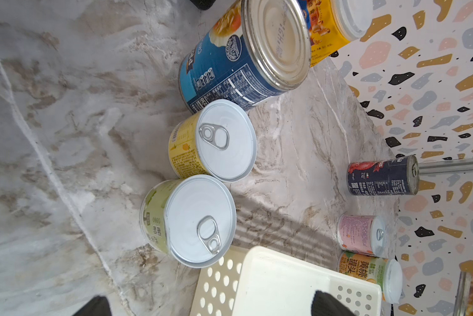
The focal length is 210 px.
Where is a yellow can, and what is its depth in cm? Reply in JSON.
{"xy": [214, 139], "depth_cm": 19.4}
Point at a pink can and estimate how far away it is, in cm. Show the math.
Position in the image: (360, 230)
Edge pixels: (337, 234), (385, 236)
Size in the image = √((385 − 337)² + (236 − 234)²) = 48 px
Actual size ≈ 9.8 cm
Distance = focal length × actual size / size in the image = 210 × 9.8 / 48 = 42.9 cm
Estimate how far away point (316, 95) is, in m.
0.419
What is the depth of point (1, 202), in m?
0.155
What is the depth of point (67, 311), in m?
0.176
